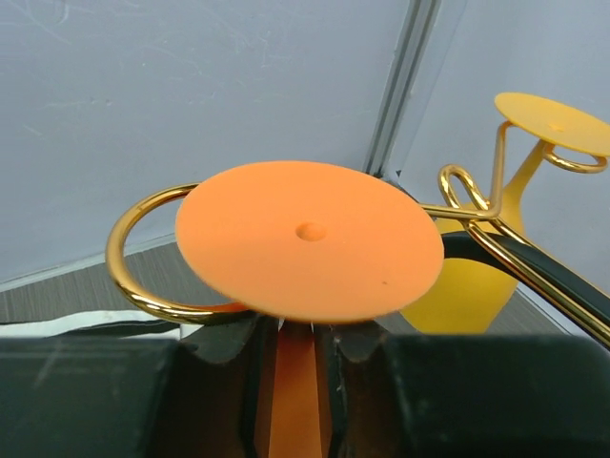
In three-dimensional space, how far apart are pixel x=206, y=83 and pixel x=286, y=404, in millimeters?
approx. 414mm
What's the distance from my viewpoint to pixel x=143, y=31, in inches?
approx. 14.6in
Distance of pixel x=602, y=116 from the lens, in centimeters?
approx. 38.8cm
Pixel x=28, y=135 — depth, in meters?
approx. 0.380m
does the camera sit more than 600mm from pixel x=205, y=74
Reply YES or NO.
NO
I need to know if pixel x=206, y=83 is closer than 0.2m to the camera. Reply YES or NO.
NO
